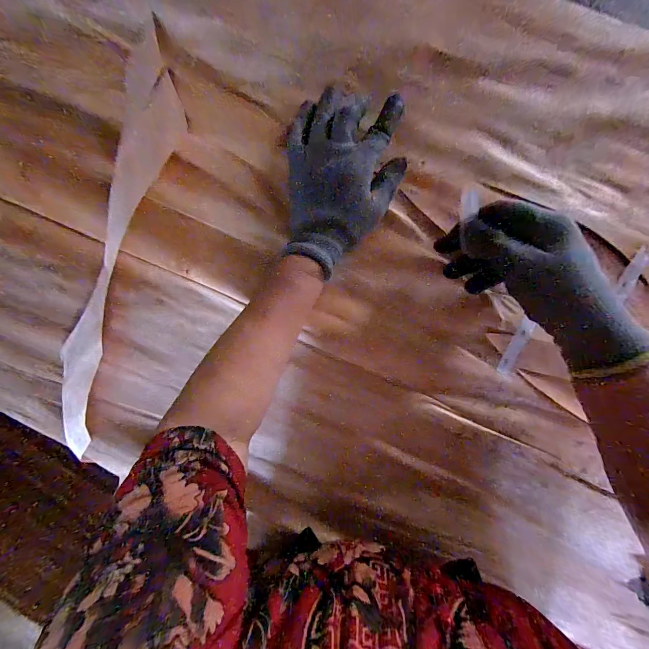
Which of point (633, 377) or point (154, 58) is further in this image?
point (154, 58)

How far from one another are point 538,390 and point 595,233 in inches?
6.13

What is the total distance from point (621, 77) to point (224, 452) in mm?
475

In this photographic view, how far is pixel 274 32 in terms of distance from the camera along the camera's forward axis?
11.77 inches

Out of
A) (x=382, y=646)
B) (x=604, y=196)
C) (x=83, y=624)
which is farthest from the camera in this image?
(x=604, y=196)

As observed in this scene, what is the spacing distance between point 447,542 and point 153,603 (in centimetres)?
31.0

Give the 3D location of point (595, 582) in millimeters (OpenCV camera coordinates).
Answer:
(296, 284, 340)

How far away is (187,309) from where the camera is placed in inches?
14.00

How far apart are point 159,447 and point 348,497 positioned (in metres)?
0.221

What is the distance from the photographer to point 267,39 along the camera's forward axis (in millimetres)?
301

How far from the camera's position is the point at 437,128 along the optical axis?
0.300 meters

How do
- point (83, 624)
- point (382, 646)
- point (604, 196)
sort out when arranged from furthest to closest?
1. point (604, 196)
2. point (382, 646)
3. point (83, 624)

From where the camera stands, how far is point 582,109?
29.1 centimetres

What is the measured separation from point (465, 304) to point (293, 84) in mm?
276

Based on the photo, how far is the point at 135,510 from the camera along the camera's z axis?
0.599ft

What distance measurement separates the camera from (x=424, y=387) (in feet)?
1.083

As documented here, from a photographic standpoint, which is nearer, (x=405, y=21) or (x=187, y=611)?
(x=187, y=611)

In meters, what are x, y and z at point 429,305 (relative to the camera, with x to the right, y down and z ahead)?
(0.108, -0.019, 0.320)

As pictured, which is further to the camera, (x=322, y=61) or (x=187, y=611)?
(x=322, y=61)

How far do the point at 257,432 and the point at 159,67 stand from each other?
402mm

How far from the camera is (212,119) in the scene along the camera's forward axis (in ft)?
1.048

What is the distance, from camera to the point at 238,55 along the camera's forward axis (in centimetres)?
30.6

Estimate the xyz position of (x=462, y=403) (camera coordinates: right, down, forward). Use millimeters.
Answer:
(144, 83, 324)
